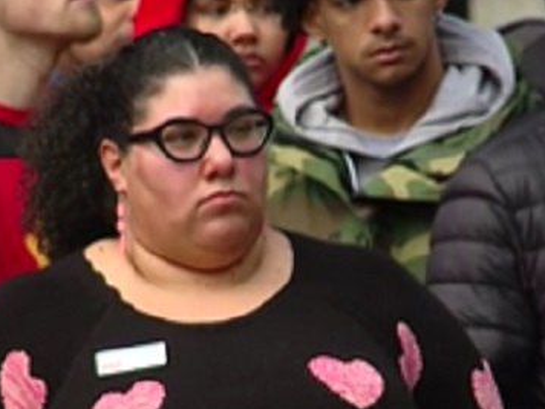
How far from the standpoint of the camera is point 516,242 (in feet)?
43.1

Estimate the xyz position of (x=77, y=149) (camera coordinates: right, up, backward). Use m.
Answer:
(-0.33, 0.09, -12.19)

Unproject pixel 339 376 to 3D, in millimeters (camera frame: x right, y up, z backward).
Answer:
(104, -269, -11431)

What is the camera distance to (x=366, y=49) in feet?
46.7

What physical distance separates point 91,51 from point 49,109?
166 inches

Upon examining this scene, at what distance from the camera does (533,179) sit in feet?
43.4

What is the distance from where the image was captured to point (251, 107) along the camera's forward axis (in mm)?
11696

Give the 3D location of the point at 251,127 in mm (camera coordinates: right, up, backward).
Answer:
(-33, 122, -11650)

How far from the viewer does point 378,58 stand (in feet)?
46.6

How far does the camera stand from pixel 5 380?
450 inches

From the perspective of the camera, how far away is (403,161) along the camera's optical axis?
14068 mm

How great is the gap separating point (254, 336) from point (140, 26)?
12.8ft

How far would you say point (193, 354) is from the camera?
11387 millimetres

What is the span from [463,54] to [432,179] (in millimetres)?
648

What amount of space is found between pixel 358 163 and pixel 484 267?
1118 mm

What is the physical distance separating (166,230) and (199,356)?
34cm

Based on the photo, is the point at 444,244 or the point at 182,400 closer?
the point at 182,400

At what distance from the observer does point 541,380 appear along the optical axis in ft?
43.4

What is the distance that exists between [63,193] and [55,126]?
0.37 feet
